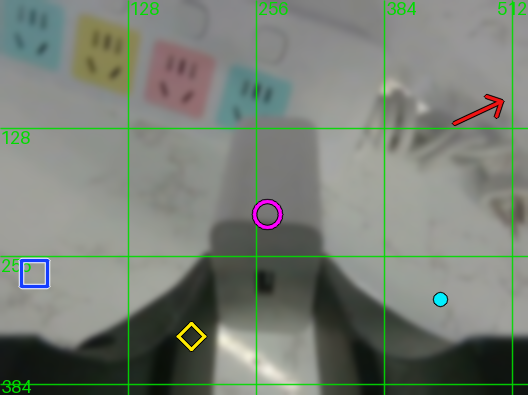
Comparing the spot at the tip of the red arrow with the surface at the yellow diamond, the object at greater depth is the spot at the tip of the red arrow.
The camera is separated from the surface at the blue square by 31.8 cm.
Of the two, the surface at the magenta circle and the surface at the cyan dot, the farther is the surface at the cyan dot.
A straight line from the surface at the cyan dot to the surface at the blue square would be 30.3 cm long.
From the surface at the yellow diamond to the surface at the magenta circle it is 3.6 cm.
